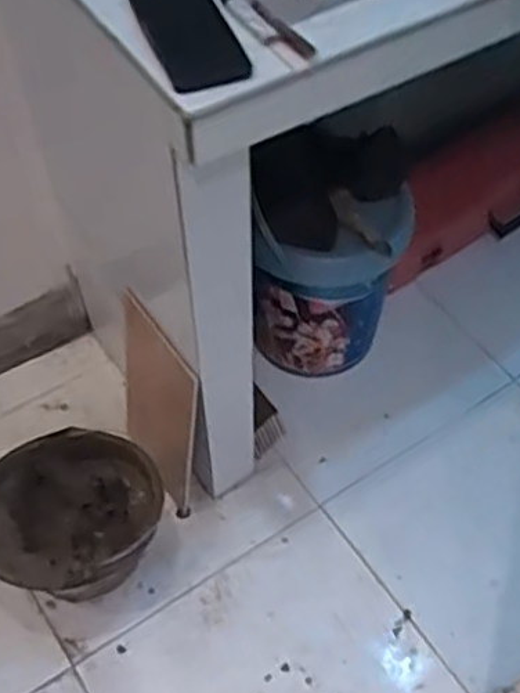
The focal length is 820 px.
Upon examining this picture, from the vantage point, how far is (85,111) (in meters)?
1.302

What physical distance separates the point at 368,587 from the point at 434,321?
58.3 centimetres

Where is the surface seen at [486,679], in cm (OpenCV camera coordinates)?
(37.6, 55.5, 132.1)

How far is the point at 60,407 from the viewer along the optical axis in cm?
162.9

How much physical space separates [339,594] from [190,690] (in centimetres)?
29.7

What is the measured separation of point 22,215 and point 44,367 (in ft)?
1.179

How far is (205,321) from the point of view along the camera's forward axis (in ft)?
3.852

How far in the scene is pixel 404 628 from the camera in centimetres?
137.0

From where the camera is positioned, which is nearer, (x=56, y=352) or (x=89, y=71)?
(x=89, y=71)

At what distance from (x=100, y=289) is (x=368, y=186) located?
611 millimetres

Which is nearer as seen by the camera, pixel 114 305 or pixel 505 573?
pixel 505 573

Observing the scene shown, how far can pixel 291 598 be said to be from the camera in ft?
4.613

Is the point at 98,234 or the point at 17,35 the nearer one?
the point at 17,35

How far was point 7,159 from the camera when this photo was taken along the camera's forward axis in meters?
1.328

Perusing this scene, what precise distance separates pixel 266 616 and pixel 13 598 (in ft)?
1.385

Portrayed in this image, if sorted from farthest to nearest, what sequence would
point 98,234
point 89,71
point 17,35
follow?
point 98,234 → point 89,71 → point 17,35

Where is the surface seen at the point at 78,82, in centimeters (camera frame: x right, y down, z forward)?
(-26.3, -38.3, 123.4)

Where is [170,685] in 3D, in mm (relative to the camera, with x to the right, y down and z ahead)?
(-145, 552, 1320)

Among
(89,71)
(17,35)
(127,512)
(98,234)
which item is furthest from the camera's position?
(98,234)

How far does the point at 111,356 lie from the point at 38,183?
18.98 inches

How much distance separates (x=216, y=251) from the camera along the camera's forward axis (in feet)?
3.454

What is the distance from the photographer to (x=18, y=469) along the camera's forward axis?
1341 mm

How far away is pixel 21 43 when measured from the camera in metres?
1.104
